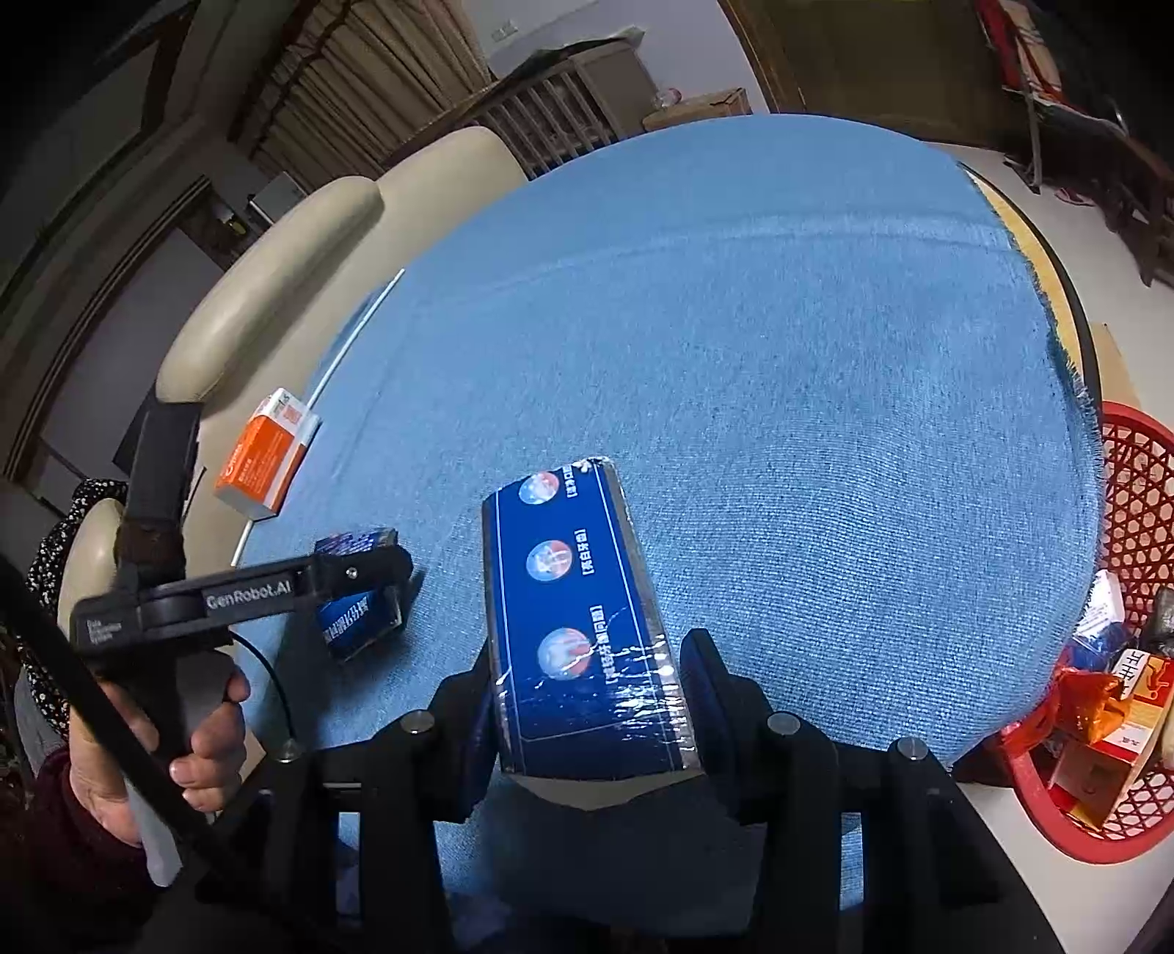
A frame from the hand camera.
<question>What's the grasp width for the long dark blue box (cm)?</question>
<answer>4.1</answer>
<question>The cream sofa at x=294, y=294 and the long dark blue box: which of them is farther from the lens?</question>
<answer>cream sofa</answer>
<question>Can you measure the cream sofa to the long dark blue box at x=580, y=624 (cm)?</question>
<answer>73.4</answer>
